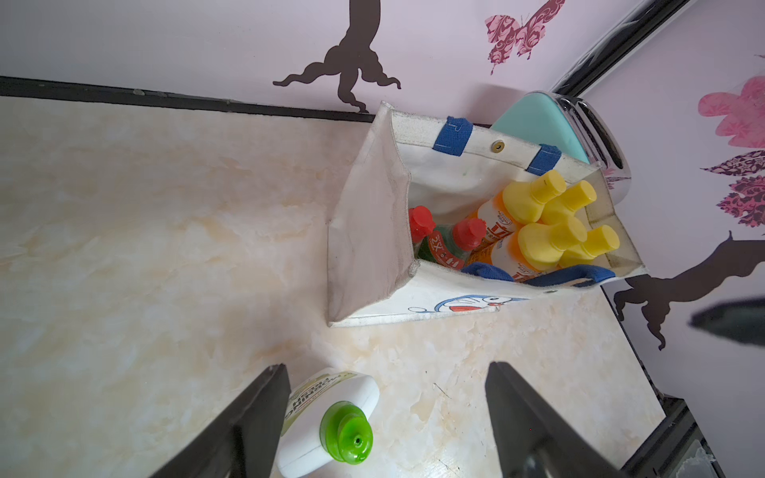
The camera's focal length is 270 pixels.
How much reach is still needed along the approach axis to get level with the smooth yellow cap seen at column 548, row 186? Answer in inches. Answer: 8.8 in in the pointing direction.
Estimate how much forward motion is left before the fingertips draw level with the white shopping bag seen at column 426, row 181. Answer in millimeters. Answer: Looks like 252 mm.
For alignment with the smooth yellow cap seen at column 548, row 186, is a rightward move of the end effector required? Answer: yes
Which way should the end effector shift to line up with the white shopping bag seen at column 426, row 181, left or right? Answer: My answer: right.
